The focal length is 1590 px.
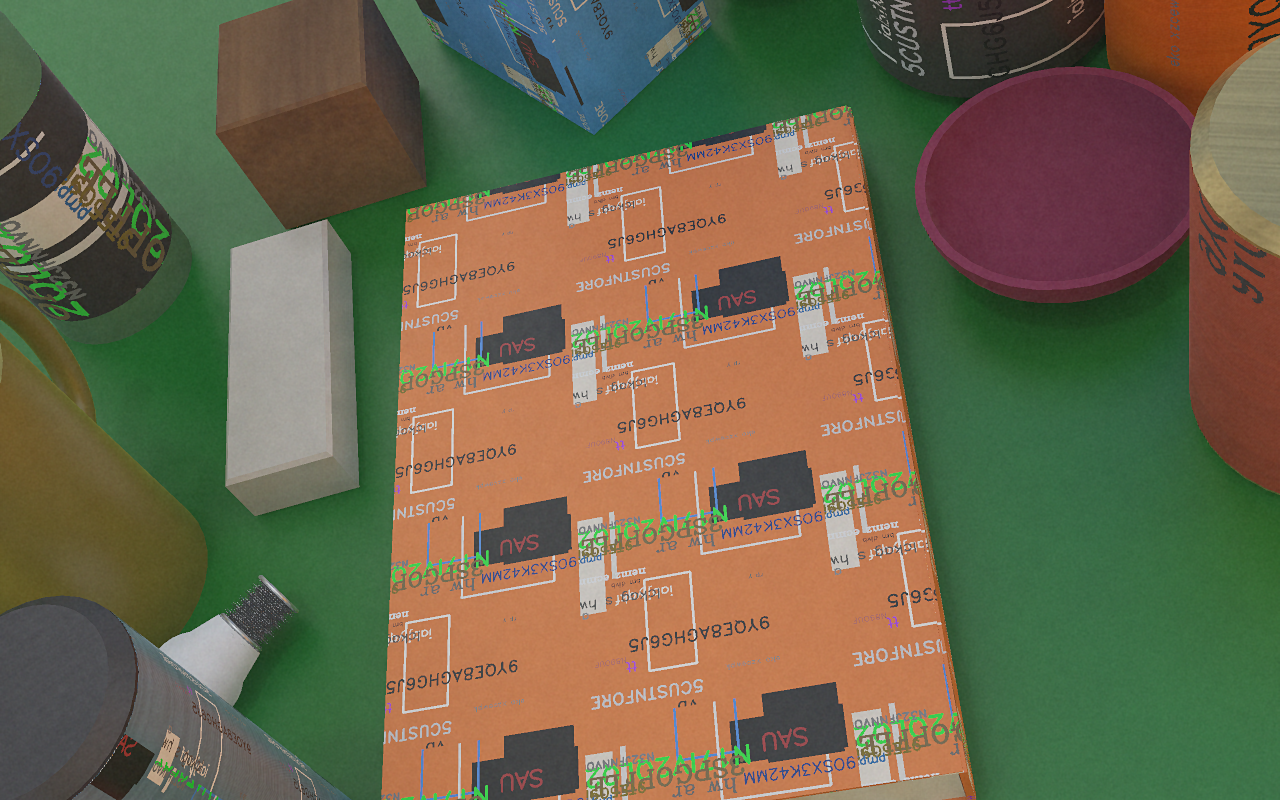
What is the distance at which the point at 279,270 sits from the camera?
54.3 centimetres

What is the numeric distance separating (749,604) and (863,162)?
171 millimetres

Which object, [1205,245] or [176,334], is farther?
[176,334]

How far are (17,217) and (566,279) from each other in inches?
7.26

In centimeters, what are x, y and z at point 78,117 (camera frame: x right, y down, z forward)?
(-18.8, -9.5, 53.2)

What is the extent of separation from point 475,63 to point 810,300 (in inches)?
7.97

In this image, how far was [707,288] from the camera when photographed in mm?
485

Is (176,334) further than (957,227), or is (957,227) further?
(176,334)

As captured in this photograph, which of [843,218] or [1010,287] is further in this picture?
[843,218]

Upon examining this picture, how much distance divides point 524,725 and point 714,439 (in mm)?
97

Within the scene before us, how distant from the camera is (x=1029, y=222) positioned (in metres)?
0.49

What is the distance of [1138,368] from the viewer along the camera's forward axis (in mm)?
456

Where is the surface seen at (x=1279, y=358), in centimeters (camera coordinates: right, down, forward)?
(14.9, -1.0, 37.0)

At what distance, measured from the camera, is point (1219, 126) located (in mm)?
358

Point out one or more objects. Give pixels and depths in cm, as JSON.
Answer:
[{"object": "block", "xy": [291, 370], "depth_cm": 51.7}, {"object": "book", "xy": [663, 491], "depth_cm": 45.0}]

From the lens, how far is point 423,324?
1.670 feet

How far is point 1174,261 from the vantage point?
472 millimetres

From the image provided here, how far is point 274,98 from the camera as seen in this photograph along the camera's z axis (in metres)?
0.54
